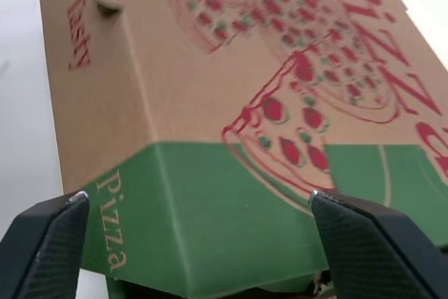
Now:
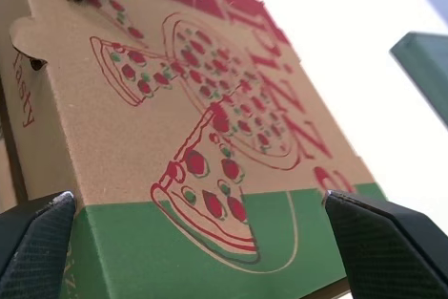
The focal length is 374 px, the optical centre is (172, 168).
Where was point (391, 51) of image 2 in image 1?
out of view
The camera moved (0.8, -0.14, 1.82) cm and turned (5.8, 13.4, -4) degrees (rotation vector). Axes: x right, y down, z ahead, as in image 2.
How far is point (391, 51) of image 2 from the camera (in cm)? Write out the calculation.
In image 1: out of view, so can't triangulate
Depth ≈ 43.7 cm
